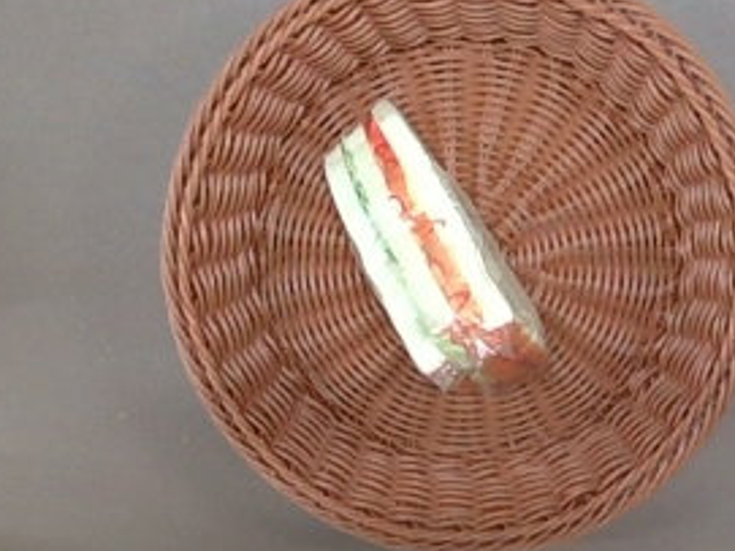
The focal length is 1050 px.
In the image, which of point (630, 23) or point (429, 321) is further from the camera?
point (630, 23)

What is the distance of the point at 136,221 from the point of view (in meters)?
0.58

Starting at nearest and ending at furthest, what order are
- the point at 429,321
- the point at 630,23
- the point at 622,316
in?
the point at 429,321
the point at 630,23
the point at 622,316

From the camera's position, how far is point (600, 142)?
1.740ft

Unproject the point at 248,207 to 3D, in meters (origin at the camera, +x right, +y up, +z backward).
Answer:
(-0.058, 0.032, -0.551)

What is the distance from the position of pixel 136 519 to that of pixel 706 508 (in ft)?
1.05

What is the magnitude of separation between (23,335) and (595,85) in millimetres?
332

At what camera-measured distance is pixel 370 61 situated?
542 mm

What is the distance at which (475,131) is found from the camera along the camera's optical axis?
53.7 cm

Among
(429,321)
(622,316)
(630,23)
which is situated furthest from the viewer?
(622,316)

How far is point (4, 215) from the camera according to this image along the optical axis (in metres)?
0.59

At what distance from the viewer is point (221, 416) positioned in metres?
0.53

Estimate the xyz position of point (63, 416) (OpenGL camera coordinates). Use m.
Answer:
(-0.166, -0.080, -0.599)

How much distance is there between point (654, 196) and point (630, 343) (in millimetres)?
76

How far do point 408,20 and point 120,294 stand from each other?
0.21 metres

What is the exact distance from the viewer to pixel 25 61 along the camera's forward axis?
579 millimetres

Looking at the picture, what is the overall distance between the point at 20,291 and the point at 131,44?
144mm

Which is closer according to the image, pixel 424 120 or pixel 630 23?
pixel 630 23

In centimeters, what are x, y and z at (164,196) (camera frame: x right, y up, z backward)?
(-10.5, 3.9, -57.8)

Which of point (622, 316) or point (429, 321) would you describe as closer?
point (429, 321)

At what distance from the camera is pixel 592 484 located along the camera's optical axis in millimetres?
522

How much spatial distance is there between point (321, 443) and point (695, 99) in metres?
0.25

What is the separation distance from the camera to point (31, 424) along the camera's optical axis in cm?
60.2
